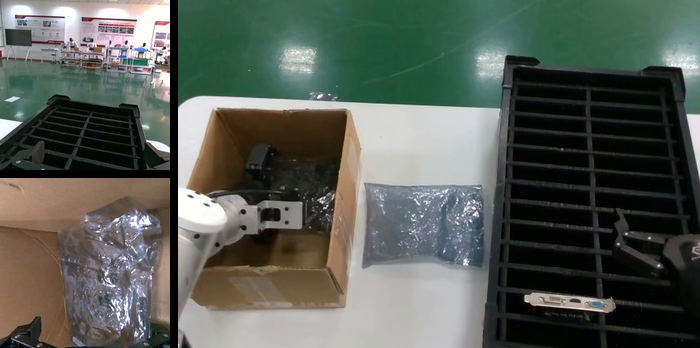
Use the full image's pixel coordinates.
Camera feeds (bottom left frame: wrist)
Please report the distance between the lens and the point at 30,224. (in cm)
19.2 cm

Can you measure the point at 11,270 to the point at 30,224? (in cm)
7.0 cm

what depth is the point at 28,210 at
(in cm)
14.6 cm

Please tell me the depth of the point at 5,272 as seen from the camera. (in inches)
7.5 in

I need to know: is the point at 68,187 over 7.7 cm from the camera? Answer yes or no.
Yes

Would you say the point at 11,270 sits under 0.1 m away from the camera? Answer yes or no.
No

